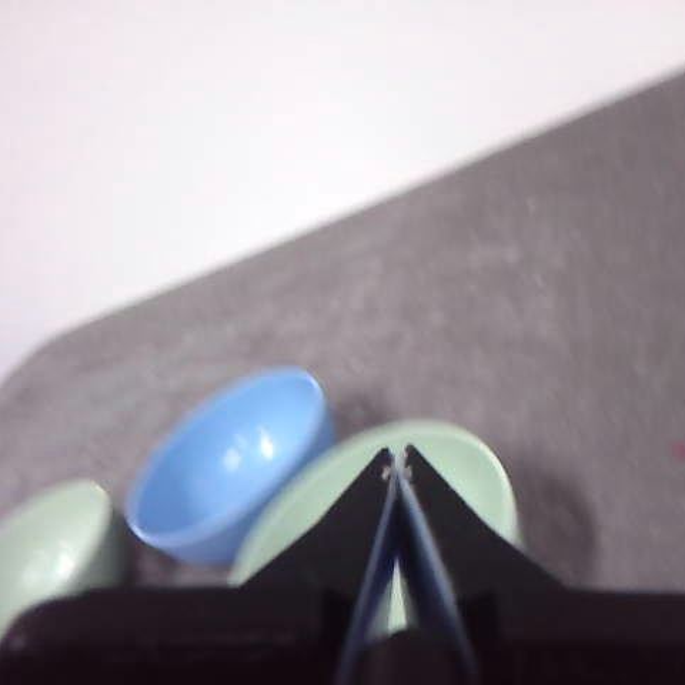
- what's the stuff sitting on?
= a grey, fabric-looking surface
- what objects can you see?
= two pale green bowls, a blue bowl, black gripper jaws
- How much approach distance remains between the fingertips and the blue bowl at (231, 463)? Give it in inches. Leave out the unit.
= 11.1
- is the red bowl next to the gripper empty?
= There's no red bowl there; the bowls near the gripper are blue and pale green.
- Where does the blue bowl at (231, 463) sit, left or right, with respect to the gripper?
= left
